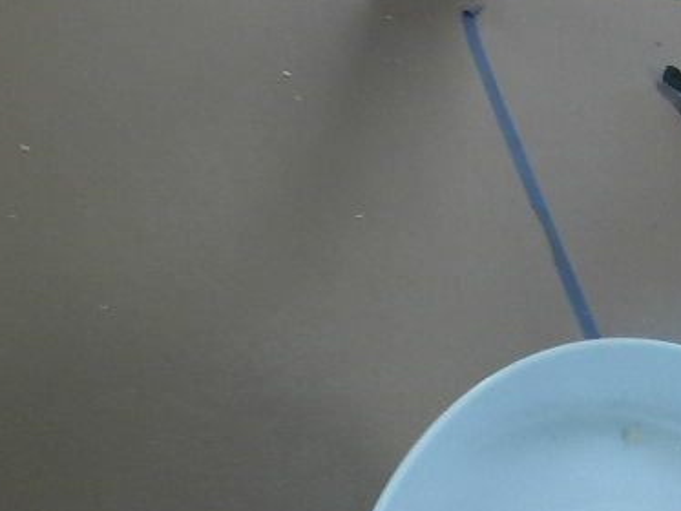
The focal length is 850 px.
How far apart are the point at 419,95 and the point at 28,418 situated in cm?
28.5

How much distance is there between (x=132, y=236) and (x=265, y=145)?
91 millimetres

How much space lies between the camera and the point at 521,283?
1.407 feet

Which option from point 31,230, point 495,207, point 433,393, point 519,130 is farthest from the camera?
point 519,130

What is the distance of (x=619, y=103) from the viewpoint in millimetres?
556

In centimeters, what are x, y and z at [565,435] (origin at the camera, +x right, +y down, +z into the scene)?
(5.6, 4.5, 21.5)

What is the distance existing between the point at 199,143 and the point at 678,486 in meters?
0.26

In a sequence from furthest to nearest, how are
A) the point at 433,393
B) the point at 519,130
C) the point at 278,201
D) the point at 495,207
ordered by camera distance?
the point at 519,130 > the point at 495,207 > the point at 278,201 > the point at 433,393

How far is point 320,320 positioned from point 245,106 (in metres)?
0.12

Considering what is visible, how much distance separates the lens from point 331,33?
0.48 metres

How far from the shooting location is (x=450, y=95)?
0.49 meters

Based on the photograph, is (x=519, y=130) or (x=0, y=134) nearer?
(x=0, y=134)

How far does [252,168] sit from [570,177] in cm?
19.3

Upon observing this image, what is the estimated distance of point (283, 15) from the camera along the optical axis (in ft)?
1.55

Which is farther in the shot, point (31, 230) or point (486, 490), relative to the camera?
point (31, 230)

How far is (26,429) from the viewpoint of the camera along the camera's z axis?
0.942 ft

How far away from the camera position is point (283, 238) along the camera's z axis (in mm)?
385

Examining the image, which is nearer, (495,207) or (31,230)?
(31,230)

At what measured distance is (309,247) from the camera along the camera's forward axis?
0.39 meters

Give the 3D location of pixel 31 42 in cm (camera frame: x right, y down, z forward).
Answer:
(-14.3, -9.9, 39.1)

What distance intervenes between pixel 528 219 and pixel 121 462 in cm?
25.7

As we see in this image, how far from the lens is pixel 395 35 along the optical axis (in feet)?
1.65

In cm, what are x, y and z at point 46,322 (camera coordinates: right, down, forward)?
(-11.2, 2.5, 31.4)
